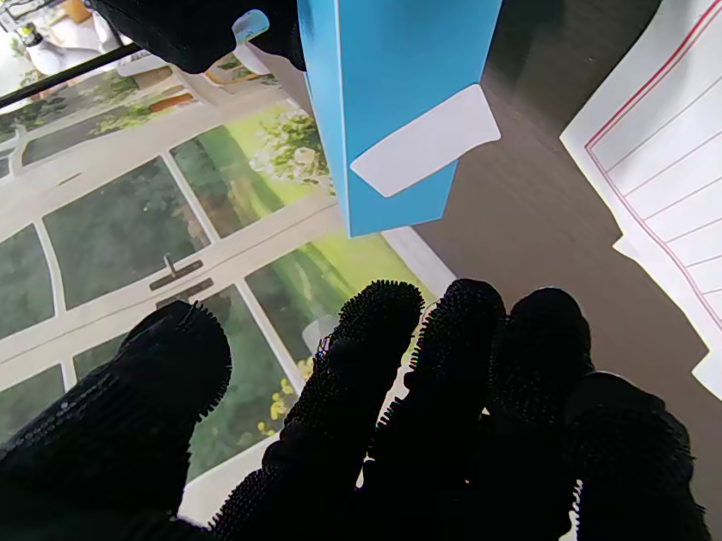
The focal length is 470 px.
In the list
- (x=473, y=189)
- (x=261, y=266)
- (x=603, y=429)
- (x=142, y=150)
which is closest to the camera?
(x=603, y=429)

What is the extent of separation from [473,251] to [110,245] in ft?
1.43

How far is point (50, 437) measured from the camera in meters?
0.06

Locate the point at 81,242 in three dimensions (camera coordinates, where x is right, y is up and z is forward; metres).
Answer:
(-0.351, 0.034, 0.577)

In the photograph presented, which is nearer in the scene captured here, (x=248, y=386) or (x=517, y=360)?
(x=517, y=360)

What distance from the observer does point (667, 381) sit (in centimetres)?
29.2

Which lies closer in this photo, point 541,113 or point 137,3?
point 137,3

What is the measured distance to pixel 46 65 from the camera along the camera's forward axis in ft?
5.19

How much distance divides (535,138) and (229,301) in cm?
35.9

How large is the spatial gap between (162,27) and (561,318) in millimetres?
164

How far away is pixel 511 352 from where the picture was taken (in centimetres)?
9.3

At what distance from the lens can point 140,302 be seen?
0.52 meters

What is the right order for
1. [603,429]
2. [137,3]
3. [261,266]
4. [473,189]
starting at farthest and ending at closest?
[261,266]
[473,189]
[137,3]
[603,429]

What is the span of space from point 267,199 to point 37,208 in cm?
31.6

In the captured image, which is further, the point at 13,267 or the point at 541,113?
the point at 13,267

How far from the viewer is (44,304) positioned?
0.52 m

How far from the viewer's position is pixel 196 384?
0.256 ft

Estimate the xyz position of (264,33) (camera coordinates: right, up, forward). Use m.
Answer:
(-0.042, 0.102, 0.207)

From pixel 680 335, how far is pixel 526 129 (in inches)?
5.74

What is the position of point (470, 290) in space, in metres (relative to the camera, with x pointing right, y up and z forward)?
(0.026, -0.005, 0.112)

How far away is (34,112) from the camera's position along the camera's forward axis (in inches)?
30.31

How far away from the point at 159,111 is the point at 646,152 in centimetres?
71.1

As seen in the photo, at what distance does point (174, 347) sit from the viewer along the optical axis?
78 mm
